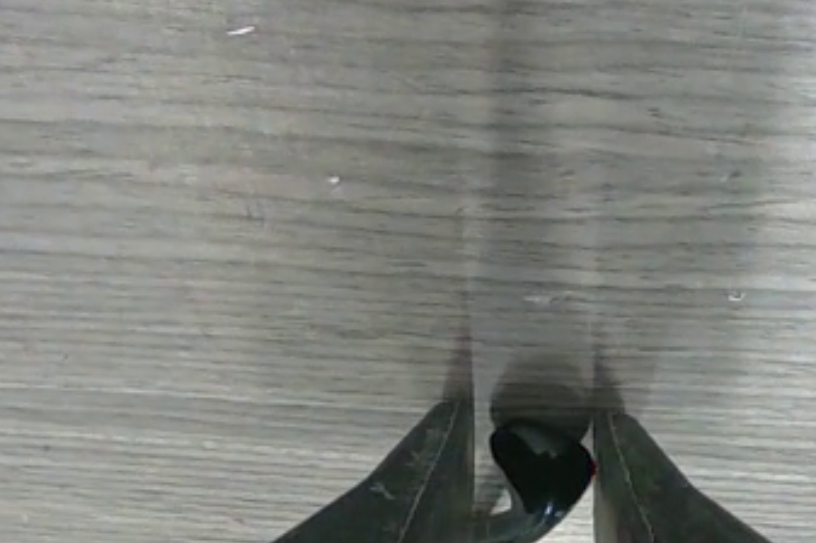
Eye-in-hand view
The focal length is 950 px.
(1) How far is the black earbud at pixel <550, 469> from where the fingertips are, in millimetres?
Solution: 8 millimetres
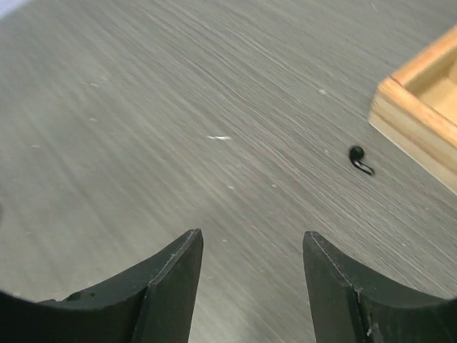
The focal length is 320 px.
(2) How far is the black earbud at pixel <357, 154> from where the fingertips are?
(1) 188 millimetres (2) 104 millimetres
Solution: 1
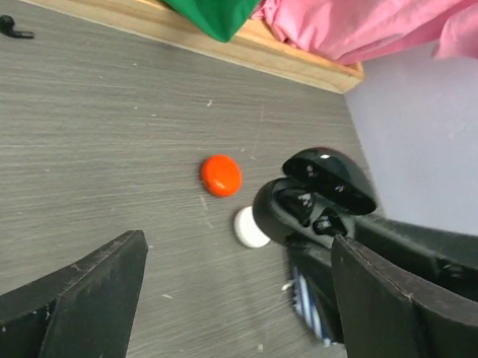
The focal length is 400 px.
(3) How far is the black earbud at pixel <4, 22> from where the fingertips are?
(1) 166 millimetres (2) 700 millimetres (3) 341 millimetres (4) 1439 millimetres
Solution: 3
